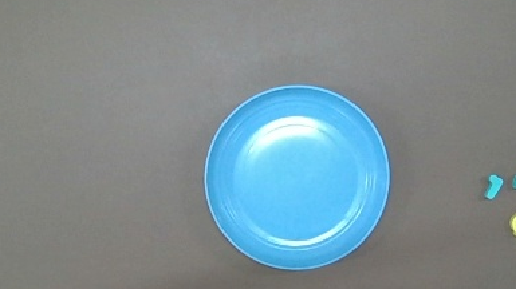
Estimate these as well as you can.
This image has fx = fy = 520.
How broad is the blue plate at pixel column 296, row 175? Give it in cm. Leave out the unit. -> 20.0
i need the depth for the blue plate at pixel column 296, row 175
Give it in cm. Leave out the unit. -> 57.1
